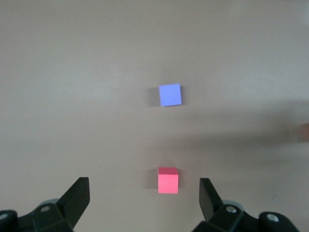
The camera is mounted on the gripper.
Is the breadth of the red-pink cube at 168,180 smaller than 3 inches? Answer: Yes.
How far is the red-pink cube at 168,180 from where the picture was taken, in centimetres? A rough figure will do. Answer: 58
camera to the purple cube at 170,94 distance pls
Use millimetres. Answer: 552
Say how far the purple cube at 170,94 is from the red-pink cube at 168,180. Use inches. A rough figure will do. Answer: 10
